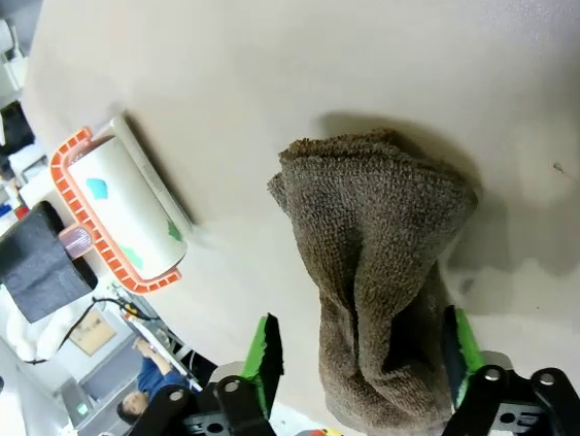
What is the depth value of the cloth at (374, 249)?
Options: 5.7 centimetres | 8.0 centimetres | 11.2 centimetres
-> 11.2 centimetres
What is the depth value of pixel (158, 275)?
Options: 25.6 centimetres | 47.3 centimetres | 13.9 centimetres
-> 25.6 centimetres
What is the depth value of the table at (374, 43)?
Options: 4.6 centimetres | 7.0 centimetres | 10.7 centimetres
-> 10.7 centimetres
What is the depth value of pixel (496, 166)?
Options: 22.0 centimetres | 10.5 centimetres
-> 10.5 centimetres
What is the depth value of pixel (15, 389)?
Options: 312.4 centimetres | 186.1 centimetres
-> 312.4 centimetres
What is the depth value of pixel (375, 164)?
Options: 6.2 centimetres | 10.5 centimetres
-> 10.5 centimetres
